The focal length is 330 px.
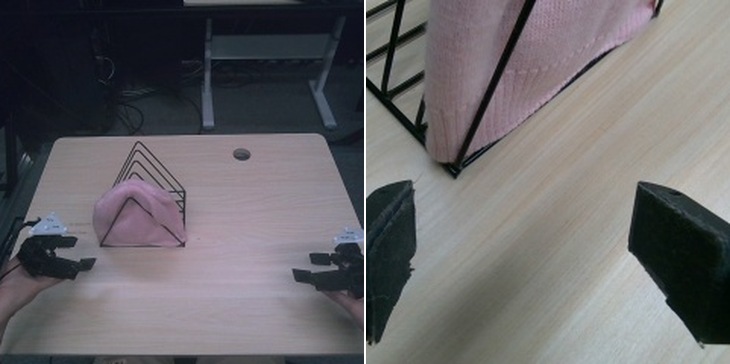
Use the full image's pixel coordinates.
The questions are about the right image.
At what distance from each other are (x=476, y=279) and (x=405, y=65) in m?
0.14

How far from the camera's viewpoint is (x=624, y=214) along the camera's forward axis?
181 millimetres

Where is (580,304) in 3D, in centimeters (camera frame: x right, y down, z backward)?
(1.5, 5.7, -15.8)

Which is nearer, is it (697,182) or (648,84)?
(697,182)

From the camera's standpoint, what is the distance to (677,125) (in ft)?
0.70

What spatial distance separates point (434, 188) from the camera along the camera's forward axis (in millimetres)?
166

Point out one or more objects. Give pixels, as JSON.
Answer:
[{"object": "soft pink knitted cloth", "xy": [508, 62]}]

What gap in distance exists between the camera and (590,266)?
16.6 cm

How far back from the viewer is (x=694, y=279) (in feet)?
0.27

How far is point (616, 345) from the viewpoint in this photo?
0.15 metres

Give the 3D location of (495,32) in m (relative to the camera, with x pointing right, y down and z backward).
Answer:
(-0.019, -0.054, -0.118)

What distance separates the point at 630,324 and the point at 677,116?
0.13 metres

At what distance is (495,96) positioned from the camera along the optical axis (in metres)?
0.15

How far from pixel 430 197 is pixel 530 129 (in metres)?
0.07

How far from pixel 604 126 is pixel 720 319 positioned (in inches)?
5.51

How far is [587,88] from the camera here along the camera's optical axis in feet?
0.70

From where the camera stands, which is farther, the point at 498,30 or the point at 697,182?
the point at 697,182
